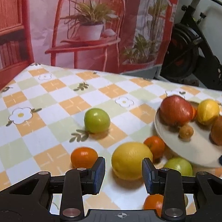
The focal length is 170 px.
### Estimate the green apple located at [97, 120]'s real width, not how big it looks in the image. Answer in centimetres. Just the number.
5

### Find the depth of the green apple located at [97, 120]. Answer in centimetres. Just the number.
30

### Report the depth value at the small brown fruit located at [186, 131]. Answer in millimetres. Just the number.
314

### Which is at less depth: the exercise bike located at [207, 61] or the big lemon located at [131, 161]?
big lemon

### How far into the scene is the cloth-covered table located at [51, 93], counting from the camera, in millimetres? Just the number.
398

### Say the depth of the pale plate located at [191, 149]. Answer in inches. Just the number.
12

